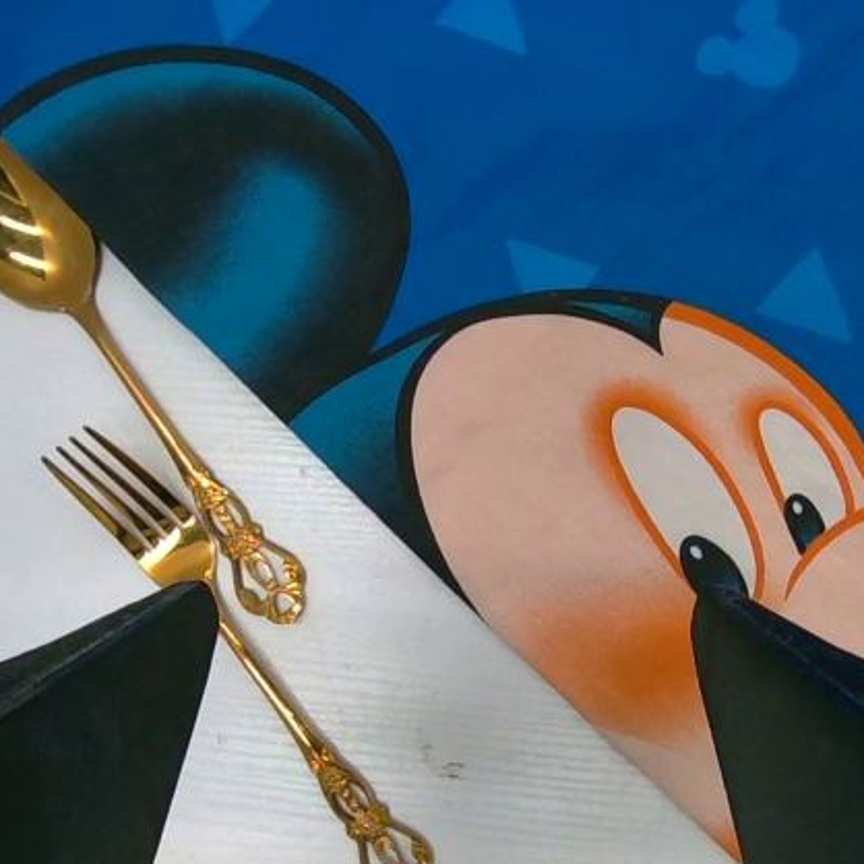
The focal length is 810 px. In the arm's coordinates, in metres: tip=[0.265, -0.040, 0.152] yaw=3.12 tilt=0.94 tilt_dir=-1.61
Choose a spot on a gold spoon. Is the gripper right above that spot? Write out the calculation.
Gold spoon: at (7, 191)
Spot straight below the gripper: (462, 579)
Error right in the image ≈ -0.154 m
Error up in the image ≈ 0.130 m
Image right, in the arm's axes = (cos(yaw), sin(yaw)) = (cos(3.12), sin(3.12)) = (-1.000, 0.022)
Image up, in the arm's axes = (-sin(yaw), cos(yaw)) = (-0.022, -1.000)
Move = error right × image right + error up × image up = -0.154 × (-1.000, 0.022) + 0.130 × (-0.022, -1.000) = (0.151, -0.133) m
Goal = tip + move = (0.265, -0.040) + (0.151, -0.133) = (0.416, -0.173) m
Length of the move = √(0.151² + (-0.133)²) = 0.201 m
Lined up (within 0.02 m)? 0.201 ≥ 0.02, so no
